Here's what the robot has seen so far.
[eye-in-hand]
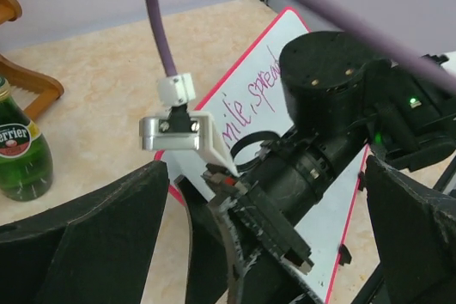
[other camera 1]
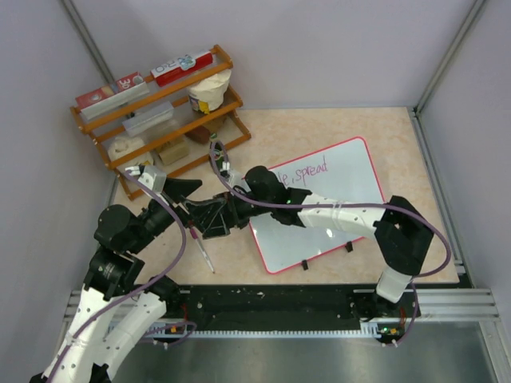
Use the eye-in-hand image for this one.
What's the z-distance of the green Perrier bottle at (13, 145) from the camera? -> ~0.370 m
